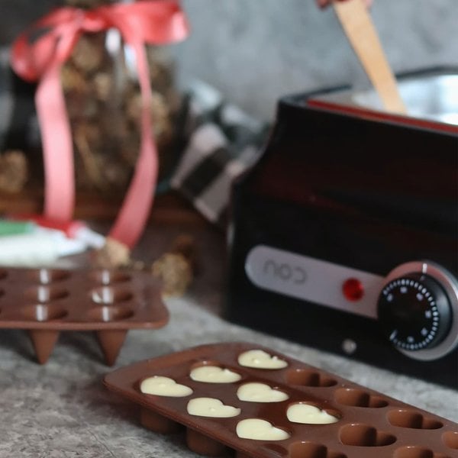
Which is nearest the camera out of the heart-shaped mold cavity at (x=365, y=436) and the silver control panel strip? The heart-shaped mold cavity
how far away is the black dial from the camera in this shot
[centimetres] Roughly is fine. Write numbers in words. Seventy-five centimetres
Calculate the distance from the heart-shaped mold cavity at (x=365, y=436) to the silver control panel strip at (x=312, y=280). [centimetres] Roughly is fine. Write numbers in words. Fourteen centimetres
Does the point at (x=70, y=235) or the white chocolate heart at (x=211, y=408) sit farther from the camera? The point at (x=70, y=235)
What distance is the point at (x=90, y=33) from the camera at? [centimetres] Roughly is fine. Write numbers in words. Ninety-seven centimetres
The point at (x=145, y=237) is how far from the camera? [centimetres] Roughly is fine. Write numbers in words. Ninety-nine centimetres
